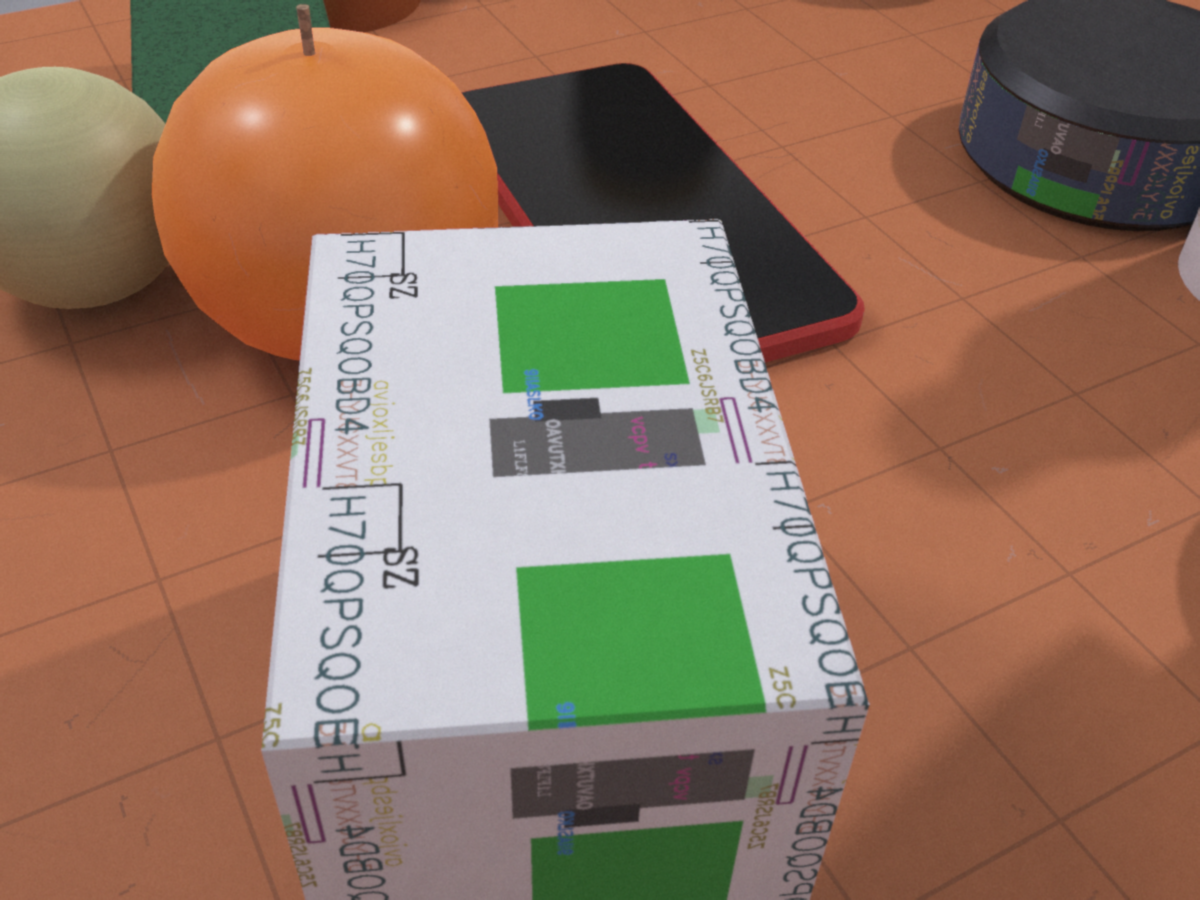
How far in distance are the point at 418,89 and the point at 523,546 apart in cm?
14.1

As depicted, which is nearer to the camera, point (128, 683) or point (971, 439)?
point (128, 683)

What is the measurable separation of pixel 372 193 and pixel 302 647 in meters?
0.131

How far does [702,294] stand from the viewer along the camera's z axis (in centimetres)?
19.9

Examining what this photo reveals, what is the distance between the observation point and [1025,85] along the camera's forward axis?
1.122ft

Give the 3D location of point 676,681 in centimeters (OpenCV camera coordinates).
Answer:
(0.9, 2.7, 14.6)

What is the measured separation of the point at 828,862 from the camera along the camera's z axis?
213 mm

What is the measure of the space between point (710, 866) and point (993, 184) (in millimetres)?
260

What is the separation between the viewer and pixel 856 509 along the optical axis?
272 mm

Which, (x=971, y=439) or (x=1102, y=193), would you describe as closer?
(x=971, y=439)

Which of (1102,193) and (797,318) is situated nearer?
(797,318)

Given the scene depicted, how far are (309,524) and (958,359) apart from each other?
197mm

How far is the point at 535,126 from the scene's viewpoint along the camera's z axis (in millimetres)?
368

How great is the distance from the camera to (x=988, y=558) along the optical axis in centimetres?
26.3

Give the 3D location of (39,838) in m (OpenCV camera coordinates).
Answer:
(-0.095, 0.066, 0.212)

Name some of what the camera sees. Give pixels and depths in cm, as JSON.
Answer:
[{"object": "box", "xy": [549, 580], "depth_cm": 15.6}]

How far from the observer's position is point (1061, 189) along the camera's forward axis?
34.6 centimetres

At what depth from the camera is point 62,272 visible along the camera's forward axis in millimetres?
285
